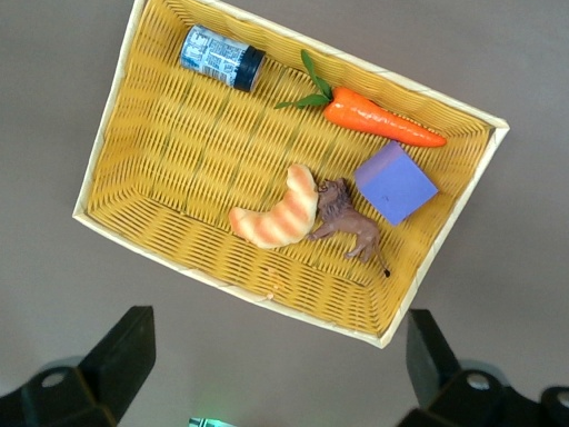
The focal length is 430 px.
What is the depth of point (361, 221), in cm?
49.8
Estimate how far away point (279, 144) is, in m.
0.51
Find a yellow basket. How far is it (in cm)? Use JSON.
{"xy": [156, 171], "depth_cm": 52.4}
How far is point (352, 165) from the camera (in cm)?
50.7
